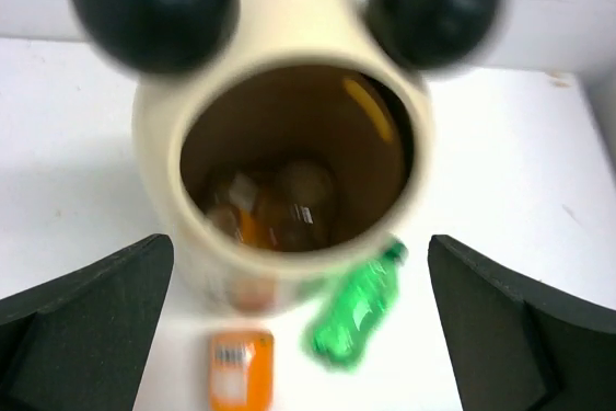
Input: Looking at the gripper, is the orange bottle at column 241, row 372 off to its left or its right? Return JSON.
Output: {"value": "left"}
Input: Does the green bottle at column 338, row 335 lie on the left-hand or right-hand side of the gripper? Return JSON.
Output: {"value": "right"}
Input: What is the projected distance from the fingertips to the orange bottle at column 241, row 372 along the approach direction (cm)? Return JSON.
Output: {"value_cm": 4.6}
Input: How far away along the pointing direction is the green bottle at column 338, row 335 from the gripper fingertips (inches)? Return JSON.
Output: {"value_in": 3.7}
